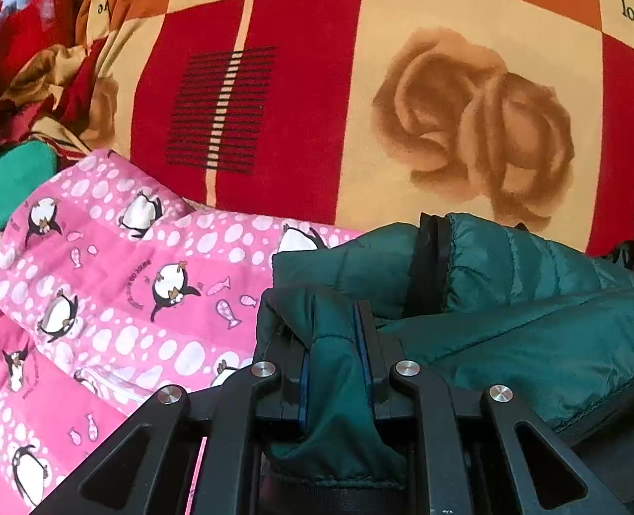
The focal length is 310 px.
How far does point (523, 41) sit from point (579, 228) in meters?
0.19

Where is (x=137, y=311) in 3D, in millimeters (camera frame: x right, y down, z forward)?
(-143, 45, 213)

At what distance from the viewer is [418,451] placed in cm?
5.2

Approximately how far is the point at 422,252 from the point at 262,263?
0.13m

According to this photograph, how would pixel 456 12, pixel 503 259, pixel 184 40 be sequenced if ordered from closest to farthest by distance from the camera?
1. pixel 503 259
2. pixel 456 12
3. pixel 184 40

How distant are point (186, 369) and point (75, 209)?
0.21 m

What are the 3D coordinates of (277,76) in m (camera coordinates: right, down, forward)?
(-0.041, -0.177, 0.264)

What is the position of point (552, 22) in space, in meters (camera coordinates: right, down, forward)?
(0.224, -0.222, 0.159)

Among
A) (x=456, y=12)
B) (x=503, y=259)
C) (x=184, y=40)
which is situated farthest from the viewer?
(x=184, y=40)

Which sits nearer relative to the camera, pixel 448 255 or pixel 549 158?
pixel 448 255

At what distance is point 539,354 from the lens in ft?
0.38

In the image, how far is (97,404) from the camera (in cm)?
16.3

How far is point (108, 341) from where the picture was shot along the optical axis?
191 mm

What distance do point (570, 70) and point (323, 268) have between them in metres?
0.30

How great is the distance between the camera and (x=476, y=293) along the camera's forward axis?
15.6 cm

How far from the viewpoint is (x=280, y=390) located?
7.8 centimetres

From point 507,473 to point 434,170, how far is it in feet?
0.80

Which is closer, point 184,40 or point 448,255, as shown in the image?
point 448,255

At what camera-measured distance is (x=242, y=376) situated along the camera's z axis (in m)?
0.08

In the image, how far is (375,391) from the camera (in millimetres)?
74

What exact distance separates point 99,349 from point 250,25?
34.4 cm

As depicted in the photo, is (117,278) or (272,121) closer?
(117,278)

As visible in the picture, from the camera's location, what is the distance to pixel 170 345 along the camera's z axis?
189mm
